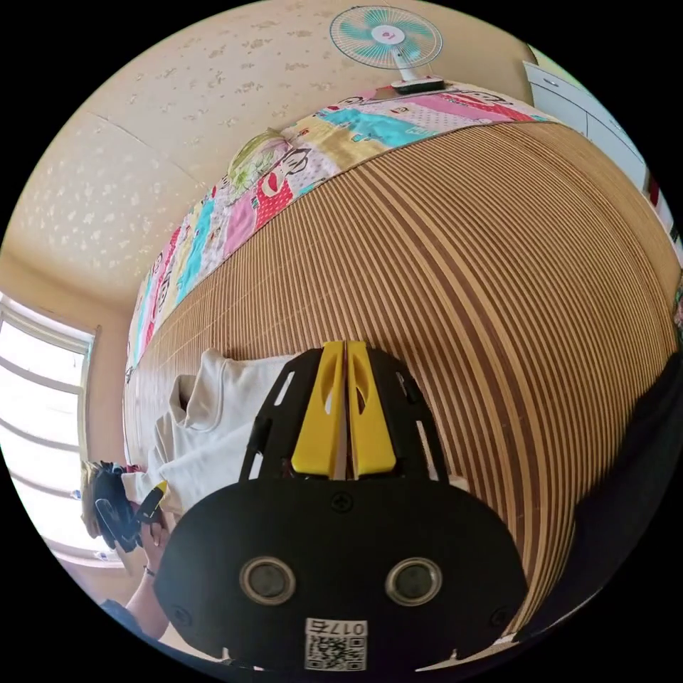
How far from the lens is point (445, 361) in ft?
0.49

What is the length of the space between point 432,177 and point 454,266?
6.28 inches

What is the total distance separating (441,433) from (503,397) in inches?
2.30

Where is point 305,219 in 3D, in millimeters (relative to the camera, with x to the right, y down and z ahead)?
(-58, -204, 279)

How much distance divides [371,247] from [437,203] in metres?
0.10

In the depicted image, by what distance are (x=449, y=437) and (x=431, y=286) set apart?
134 millimetres

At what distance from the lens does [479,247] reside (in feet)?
0.51

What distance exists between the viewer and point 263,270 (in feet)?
0.95

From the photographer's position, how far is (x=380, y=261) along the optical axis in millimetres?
199

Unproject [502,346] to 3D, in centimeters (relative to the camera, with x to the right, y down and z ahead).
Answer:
(13.2, 0.0, 13.1)

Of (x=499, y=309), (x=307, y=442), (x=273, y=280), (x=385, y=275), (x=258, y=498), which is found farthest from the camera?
(x=273, y=280)

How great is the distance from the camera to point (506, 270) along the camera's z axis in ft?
0.46

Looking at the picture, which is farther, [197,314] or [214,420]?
[197,314]

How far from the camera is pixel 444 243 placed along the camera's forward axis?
0.17 metres

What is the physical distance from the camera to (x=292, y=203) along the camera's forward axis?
313 mm

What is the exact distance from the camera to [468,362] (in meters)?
0.14

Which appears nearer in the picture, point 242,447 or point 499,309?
point 499,309

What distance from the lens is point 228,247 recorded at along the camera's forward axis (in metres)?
0.40

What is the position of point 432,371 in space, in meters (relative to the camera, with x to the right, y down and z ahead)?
(0.075, 0.020, 0.153)

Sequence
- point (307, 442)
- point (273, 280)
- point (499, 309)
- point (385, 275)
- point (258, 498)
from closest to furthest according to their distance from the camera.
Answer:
point (258, 498) < point (307, 442) < point (499, 309) < point (385, 275) < point (273, 280)

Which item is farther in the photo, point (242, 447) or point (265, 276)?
point (265, 276)

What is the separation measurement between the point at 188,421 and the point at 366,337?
0.29 metres

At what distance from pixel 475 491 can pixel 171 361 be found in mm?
596
